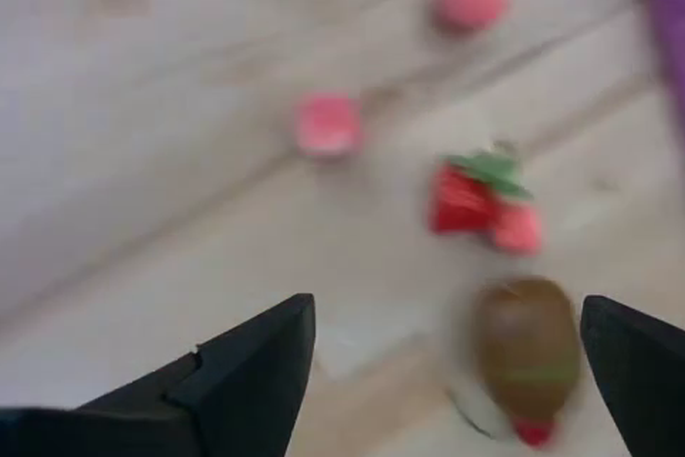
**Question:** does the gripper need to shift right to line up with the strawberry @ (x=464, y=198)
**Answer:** yes

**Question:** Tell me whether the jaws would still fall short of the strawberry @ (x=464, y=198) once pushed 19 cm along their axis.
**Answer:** no

